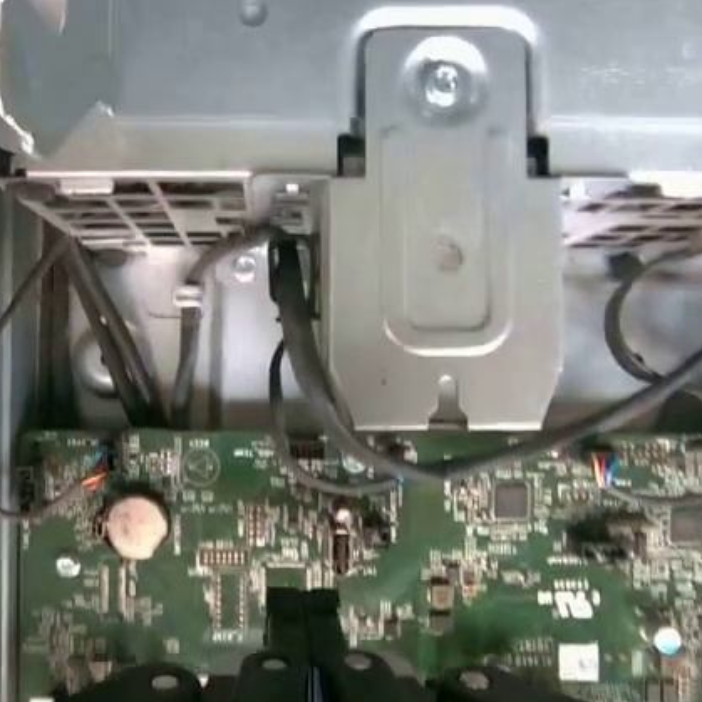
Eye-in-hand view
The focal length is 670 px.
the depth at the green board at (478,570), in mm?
The green board at (478,570) sits about 217 mm away.

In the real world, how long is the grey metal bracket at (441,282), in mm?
Roughly 74 mm.

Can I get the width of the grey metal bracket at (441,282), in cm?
Somewhere near 4.9 cm.

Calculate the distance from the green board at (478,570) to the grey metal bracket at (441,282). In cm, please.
~12.3 cm

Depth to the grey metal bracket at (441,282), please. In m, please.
Somewhere near 0.137 m.

